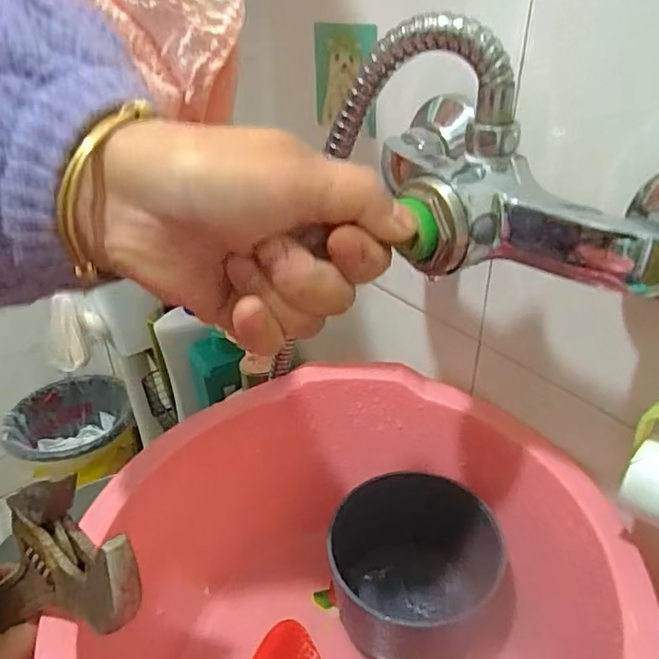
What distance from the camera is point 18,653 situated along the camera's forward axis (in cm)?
27.3

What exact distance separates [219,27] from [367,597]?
0.35 metres

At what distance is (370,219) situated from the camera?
21.1 centimetres

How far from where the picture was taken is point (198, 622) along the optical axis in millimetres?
371

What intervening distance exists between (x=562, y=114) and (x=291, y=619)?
1.124ft

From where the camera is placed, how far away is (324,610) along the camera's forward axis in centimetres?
37.9

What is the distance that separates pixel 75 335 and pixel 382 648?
556mm

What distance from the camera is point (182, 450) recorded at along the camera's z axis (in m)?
0.36

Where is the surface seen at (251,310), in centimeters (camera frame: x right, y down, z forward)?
(-2.8, -0.7, 20.6)

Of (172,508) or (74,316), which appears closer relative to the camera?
(172,508)

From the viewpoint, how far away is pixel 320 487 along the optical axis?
42.1cm

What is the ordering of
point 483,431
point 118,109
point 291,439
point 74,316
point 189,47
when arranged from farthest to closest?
point 74,316, point 291,439, point 483,431, point 189,47, point 118,109

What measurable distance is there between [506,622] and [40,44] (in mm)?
383

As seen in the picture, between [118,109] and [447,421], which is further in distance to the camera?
[447,421]

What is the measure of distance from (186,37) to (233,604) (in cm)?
33.8

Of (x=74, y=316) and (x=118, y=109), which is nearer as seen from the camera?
(x=118, y=109)

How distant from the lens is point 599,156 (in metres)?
0.26

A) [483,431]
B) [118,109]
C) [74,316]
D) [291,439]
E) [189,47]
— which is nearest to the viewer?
[118,109]

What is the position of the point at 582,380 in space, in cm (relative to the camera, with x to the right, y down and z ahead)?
(14.6, 2.9, 32.2)

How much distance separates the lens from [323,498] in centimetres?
42.3

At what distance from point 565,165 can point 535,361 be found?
12.5 centimetres

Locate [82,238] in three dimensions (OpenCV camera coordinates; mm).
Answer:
(-85, -31, 200)

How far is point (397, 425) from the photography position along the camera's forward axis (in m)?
0.40
